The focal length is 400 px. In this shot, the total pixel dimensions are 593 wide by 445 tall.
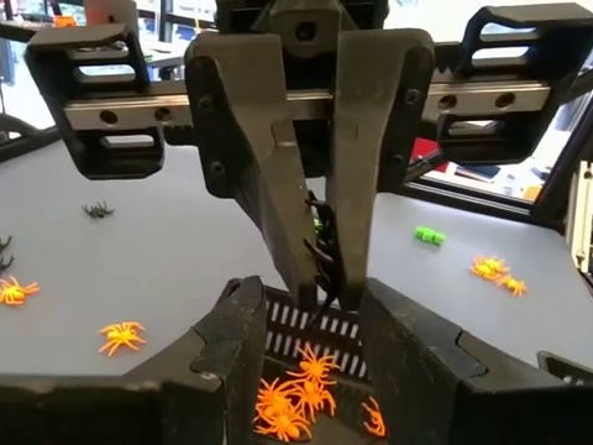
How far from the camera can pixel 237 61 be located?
115 mm

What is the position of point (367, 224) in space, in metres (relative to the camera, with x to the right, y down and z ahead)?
(0.017, 0.000, 0.101)

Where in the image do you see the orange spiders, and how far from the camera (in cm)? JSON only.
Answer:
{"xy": [311, 396], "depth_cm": 26.4}

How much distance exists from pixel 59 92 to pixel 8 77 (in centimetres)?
356.5

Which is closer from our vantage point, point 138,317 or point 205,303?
point 138,317

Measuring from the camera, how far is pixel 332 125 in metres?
0.114

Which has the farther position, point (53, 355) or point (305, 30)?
point (53, 355)

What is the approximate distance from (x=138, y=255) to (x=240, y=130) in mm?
291

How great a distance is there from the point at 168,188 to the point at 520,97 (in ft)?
1.407

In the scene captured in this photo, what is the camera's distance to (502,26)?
0.138m

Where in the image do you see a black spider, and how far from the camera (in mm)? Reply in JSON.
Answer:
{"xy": [321, 241], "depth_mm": 101}

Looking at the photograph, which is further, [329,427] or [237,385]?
[329,427]

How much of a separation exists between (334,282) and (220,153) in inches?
2.41

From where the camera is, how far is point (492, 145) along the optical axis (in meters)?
0.165

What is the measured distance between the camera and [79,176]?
48.1 cm

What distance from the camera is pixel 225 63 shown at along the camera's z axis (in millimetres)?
115

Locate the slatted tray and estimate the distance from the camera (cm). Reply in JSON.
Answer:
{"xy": [295, 324], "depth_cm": 28.0}

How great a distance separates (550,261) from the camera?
53.1 cm

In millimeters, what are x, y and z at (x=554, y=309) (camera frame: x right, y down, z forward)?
(266, 91, 435)

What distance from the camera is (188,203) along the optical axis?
47.8 cm
